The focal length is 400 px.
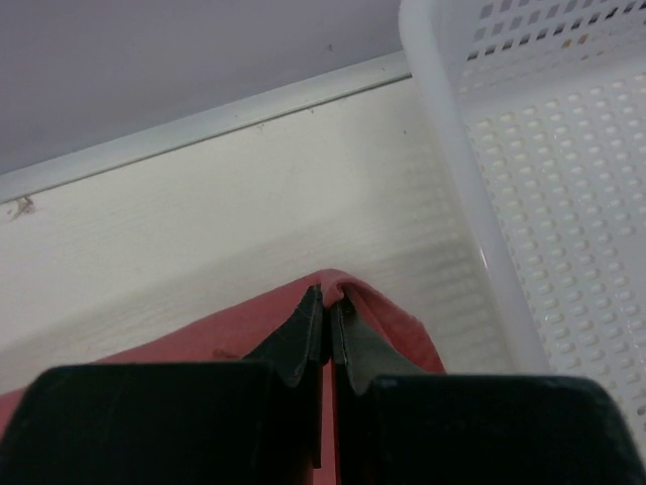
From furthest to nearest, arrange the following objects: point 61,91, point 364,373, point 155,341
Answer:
point 155,341 > point 61,91 > point 364,373

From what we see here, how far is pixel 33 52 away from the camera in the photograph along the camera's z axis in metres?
0.191

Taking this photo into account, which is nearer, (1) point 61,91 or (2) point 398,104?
(1) point 61,91

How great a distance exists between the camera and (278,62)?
0.851 ft

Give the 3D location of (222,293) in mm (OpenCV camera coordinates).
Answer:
(-71, 29, 259)

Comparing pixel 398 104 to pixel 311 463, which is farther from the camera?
pixel 398 104

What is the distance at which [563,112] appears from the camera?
26.6 cm

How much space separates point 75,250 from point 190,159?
99 millimetres

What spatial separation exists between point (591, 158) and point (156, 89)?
286mm

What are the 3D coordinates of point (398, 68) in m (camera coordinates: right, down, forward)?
(0.047, -0.126, 0.275)

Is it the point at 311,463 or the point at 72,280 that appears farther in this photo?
the point at 72,280

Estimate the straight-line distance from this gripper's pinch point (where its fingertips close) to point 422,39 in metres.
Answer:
0.115

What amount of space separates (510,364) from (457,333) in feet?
0.123

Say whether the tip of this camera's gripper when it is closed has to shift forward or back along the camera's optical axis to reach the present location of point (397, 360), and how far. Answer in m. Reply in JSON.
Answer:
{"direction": "back", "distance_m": 0.067}

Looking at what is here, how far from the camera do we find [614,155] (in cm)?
26.2

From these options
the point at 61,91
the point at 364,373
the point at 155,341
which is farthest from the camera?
the point at 155,341

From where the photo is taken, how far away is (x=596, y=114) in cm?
26.5

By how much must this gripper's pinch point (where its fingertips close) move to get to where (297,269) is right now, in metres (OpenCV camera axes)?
(-0.021, -0.005, 0.110)

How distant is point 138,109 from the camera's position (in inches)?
10.26

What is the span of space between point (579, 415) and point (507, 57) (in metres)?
0.270

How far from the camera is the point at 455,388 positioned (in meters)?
0.033

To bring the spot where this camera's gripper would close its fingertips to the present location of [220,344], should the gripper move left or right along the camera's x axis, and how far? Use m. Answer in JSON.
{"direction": "left", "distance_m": 0.066}

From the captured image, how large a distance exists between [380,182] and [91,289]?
0.672 ft

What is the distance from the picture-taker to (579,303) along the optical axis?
0.820 feet

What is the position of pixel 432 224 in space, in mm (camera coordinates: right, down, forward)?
(66, -16, 260)

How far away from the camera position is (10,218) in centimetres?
26.9

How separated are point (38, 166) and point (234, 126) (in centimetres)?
14.3
